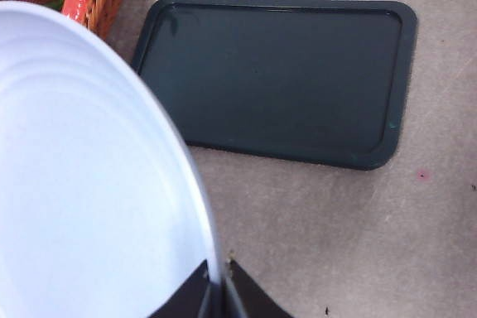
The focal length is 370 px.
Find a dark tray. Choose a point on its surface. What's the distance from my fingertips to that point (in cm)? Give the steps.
Where the fingertips would meet: pixel (221, 287), depth ≈ 12.3 cm
Dark tray: pixel (278, 79), depth ≈ 36.0 cm
Forward = object depth - fingertip depth = 36.0 - 12.3 = 23.7 cm
Right of the fingertips ≈ 5.7 cm
Down from the fingertips ≈ -14.4 cm
Straight-line distance = √(forward² + right² + down²) = √(23.7² + 5.7² + (-14.4)²) = 28.3 cm
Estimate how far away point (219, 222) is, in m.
0.336
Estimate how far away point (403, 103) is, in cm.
32.2
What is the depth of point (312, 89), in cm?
34.8
